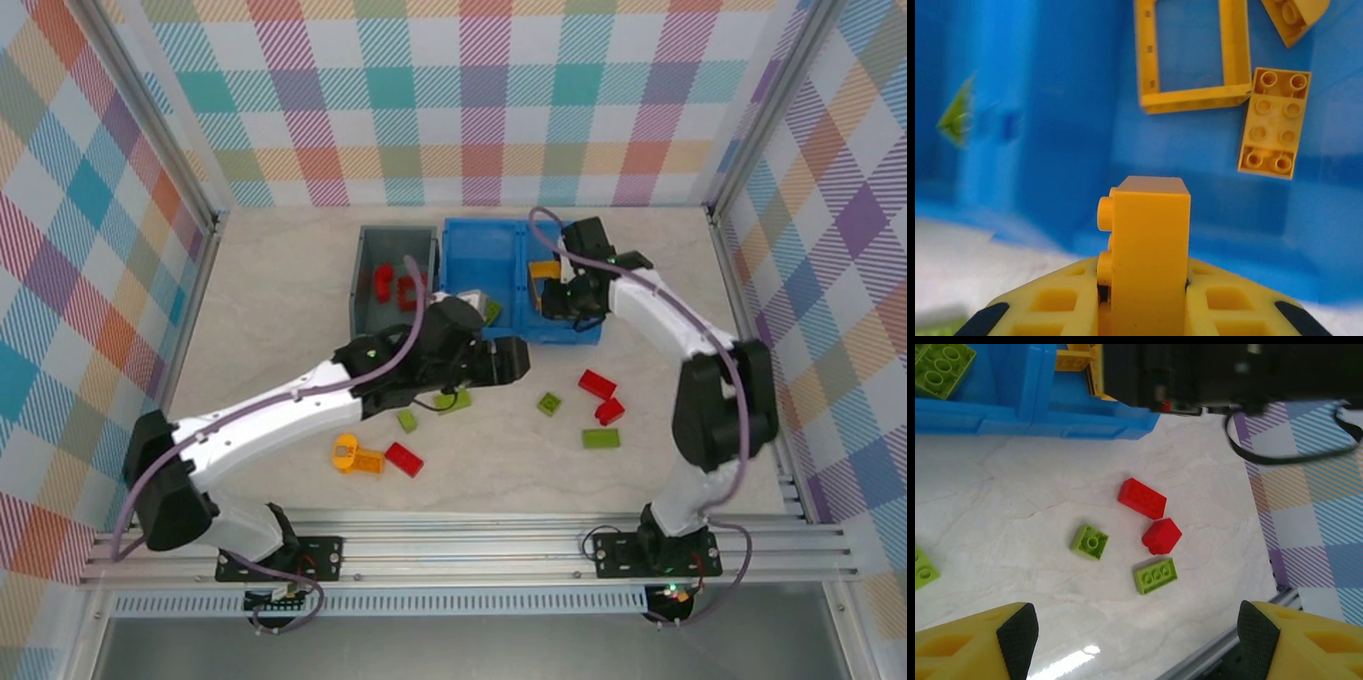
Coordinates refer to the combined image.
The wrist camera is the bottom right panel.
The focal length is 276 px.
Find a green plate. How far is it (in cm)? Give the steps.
Location: (1154, 575)
Edge pixels: (1150, 563), (1159, 587)
Size in the image = √((1159 - 1150)² + (587 - 563)²) = 26 px
Real size ≈ 3.6 cm
Distance = focal length · real size / size in the image = 276 · 3.6 / 26 = 38.2 cm
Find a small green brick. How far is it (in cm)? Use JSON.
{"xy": [1089, 541], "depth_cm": 31.8}
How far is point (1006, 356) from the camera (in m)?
0.252
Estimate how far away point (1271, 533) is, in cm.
62.7
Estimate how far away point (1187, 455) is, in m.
0.467
